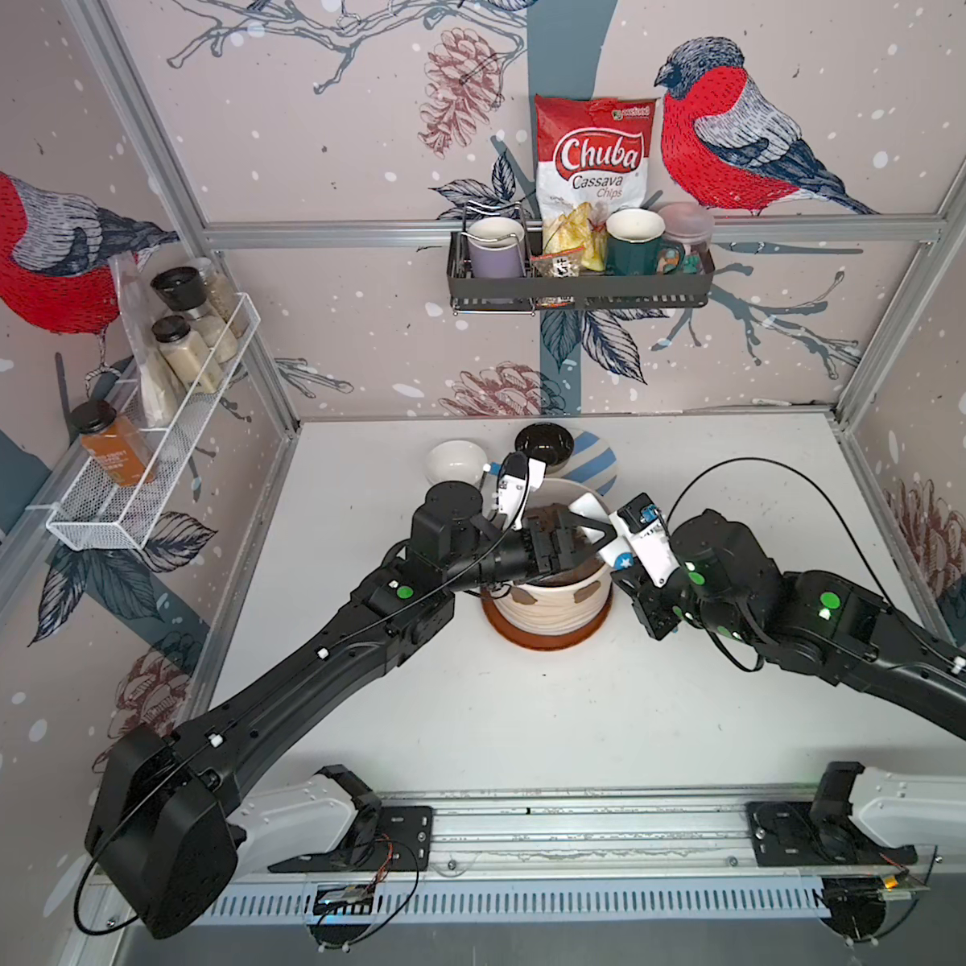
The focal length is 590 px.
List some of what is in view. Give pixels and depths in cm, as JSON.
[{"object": "lilac mug", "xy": [496, 245], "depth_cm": 81.7}, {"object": "terracotta pot saucer", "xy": [521, 638], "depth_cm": 90.1}, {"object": "aluminium base rail", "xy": [581, 832], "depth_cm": 76.0}, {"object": "green mug", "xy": [633, 247], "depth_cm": 83.3}, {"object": "pink lidded glass jar", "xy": [695, 236], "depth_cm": 85.1}]
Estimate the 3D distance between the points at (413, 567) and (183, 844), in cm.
27.7
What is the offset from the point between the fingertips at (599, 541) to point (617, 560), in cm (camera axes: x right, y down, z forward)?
2.2, 2.3, -0.3
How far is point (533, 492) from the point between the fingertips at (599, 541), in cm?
9.8
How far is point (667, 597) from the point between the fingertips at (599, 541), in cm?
11.9
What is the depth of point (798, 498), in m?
1.096
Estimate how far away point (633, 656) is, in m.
0.910
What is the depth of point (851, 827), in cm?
62.8
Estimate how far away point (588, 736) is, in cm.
83.3
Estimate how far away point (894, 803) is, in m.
0.595
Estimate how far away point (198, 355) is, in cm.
79.1
